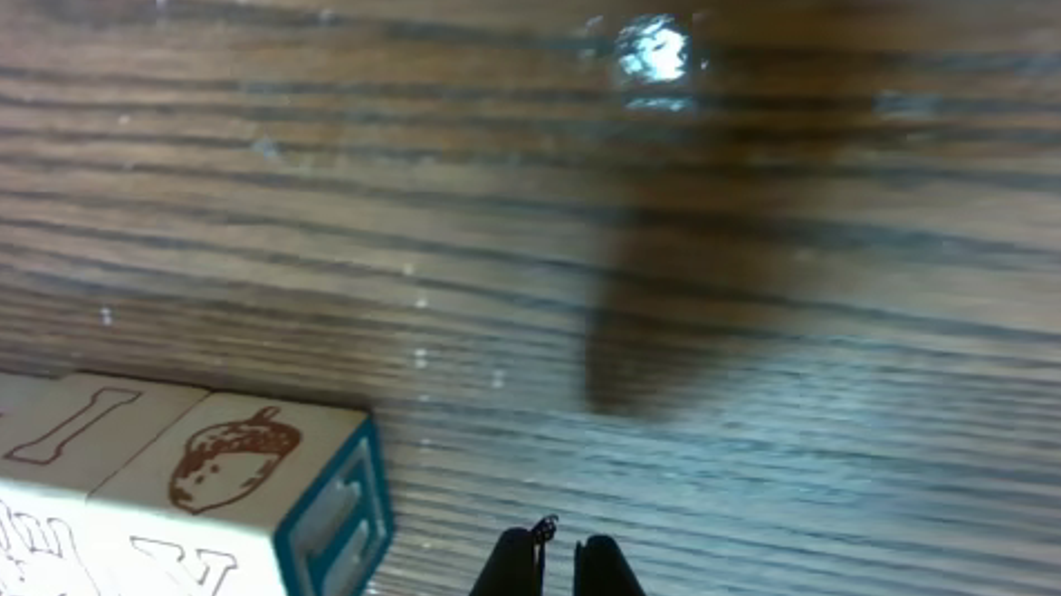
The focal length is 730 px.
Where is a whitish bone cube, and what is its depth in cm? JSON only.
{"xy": [240, 518], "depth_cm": 9.8}
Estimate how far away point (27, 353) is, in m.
0.134
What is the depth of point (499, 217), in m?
0.100
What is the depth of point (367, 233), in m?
0.106
